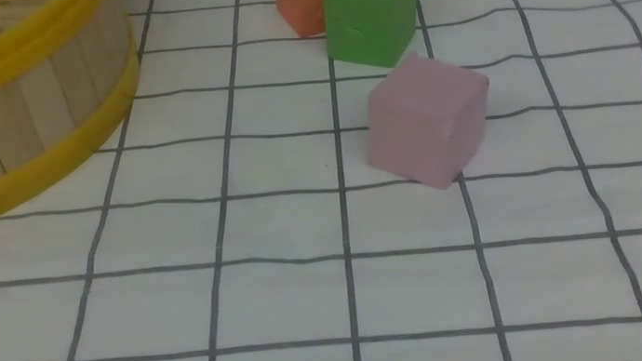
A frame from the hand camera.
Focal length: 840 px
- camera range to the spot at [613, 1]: 41.6 centimetres
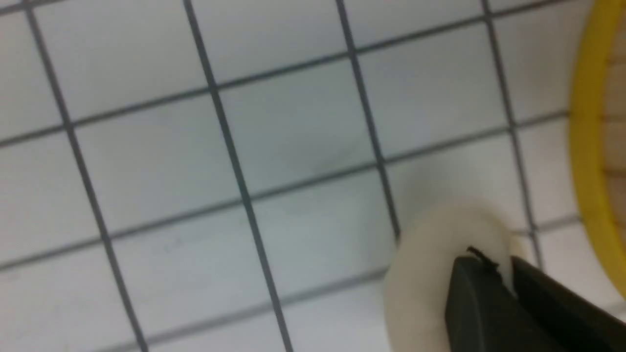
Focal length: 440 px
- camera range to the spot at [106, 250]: 15.0 centimetres
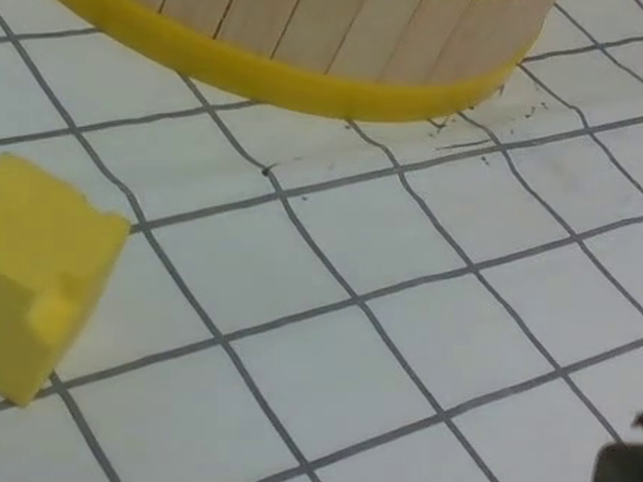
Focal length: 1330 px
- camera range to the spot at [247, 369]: 33.4 centimetres
